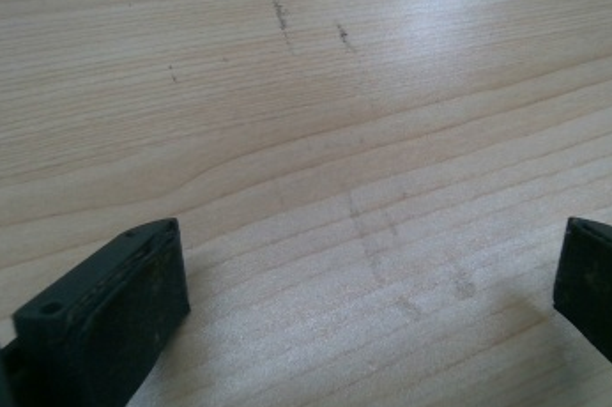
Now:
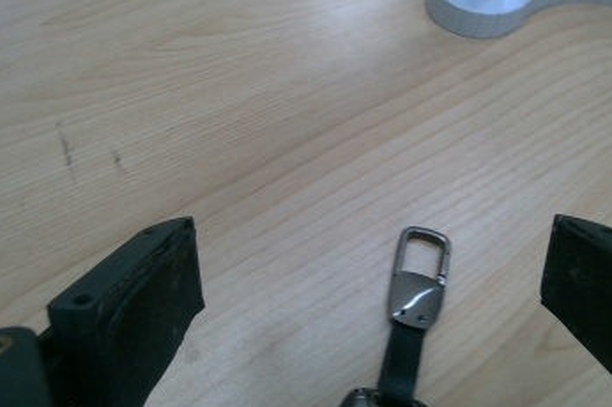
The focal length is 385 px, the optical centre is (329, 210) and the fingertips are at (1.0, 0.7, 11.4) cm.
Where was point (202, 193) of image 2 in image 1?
[456, 93]
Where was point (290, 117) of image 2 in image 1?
[560, 32]
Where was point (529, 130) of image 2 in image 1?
out of view
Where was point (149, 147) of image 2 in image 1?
[383, 29]
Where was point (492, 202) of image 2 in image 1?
out of view
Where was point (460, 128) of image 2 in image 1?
out of view
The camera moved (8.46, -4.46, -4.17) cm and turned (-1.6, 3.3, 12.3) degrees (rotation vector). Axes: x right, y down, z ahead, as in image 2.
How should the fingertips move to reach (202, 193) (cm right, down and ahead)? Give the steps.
Match in image 1: (456, 93)
Lens distortion: small
With the camera's turn undone = (456, 93) rotated by (1.6, -3.3, -12.3) degrees = (405, 61)
Disparity in x = 405 − 202 = 203 px
Pixels from centre = 405 − 329 = 76 px
Depth = (focal length × move right − pixels from centre × move ahead) / disparity = (385 × 8.46 − 76 × (-4.17)) / 203 = (3257.1 − (-316.92)) / 203 = 3574.02 / 203 = 17.6 cm
Right of the camera = (x − centre x) × depth / focal length = (202 − 329) × 17.6 / 385 = -5.8 cm
Down from the camera = (y − centre y) × depth / focal length = (193 − 210) × 17.6 / 385 = -0.8 cm
From the fingertips = (right, down, depth) − fingertips = (-5.8, -0.8, 17.6) − (1.0, 0.7, 11.4) = (-6.8, -1.5, 6.2) cm
If I closed now, would that point be between the fingertips? no
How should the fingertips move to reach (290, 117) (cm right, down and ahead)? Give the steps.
Match in image 1: (560, 32)
Lens distortion: small
With the camera's turn undone = (560, 32) rotated by (1.6, -3.3, -12.3) degrees = (491, -18)
Disparity in x = 491 − 290 = 201 px
Pixels from centre = 491 − 329 = 162 px
Depth = (focal length × move right − pixels from centre × move ahead) / disparity = (385 × 8.46 − 162 × (-4.17)) / 201 = (3257.1 − (-675.54)) / 201 = 3932.64 / 201 = 19.6 cm
Right of the camera = (x − centre x) × depth / focal length = (290 − 329) × 19.6 / 385 = -2.0 cm
Down from the camera = (y − centre y) × depth / focal length = (117 − 210) × 19.6 / 385 = -4.7 cm
From the fingertips = (right, down, depth) − fingertips = (-2.0, -4.7, 19.6) − (1.0, 0.7, 11.4) = (-3.0, -5.4, 8.2) cm
If I closed now, would that point be between the fingertips? no
